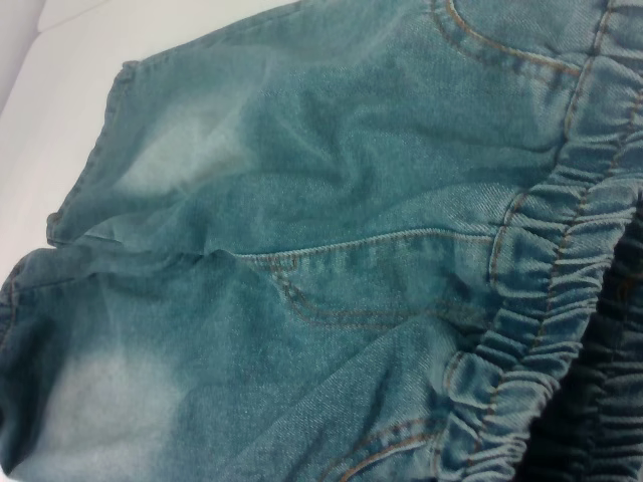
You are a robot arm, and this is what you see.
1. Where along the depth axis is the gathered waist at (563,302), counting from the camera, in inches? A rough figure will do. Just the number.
9
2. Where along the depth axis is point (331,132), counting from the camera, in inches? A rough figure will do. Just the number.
13
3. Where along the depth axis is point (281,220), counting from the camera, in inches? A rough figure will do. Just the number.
13
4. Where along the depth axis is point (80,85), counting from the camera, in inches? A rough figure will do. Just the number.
25
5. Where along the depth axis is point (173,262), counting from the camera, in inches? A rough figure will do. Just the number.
15
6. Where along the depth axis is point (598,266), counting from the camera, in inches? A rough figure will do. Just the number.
8
